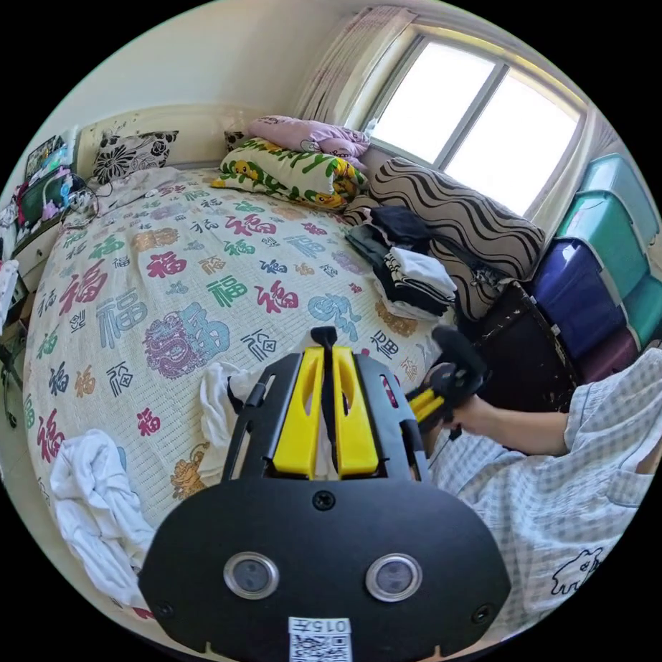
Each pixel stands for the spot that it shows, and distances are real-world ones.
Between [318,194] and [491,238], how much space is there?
134.6cm

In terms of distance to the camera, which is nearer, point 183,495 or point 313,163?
point 183,495

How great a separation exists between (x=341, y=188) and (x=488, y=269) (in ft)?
4.679

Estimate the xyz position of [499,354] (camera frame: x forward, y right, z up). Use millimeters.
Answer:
(903, 966, -121)

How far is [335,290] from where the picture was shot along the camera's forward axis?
36.00 inches

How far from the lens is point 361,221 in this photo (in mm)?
1565

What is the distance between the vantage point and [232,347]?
56.3cm

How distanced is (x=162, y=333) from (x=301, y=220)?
1195 millimetres

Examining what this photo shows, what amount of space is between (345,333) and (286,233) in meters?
0.757

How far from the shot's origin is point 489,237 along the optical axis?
105.7 centimetres

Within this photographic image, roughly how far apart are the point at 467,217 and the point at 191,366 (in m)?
1.769

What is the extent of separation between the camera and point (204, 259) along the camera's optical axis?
0.746 m

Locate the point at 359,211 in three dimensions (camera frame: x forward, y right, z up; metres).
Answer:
(1.561, 0.247, 1.030)

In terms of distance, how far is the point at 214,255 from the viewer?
777mm

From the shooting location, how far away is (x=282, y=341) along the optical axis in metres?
0.641

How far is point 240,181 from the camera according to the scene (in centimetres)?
135.5

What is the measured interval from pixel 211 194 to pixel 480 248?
204.0cm

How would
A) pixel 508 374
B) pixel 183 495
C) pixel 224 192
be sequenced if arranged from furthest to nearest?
pixel 224 192
pixel 508 374
pixel 183 495

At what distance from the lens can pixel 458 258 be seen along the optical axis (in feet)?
4.275

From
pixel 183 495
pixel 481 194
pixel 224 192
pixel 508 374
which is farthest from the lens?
pixel 224 192

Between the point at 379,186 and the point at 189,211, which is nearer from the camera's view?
the point at 189,211

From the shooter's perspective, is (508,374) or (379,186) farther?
(379,186)

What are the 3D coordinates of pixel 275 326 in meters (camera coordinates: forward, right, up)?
(0.667, -0.188, 0.016)
